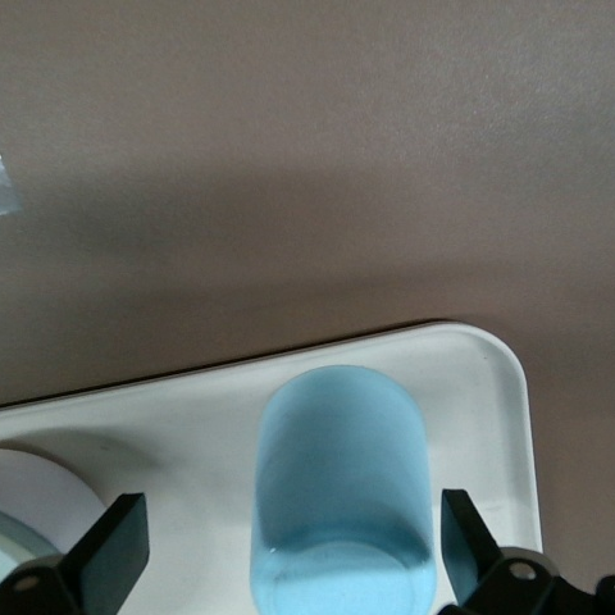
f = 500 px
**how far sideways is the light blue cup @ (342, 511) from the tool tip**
Right 0.6in.

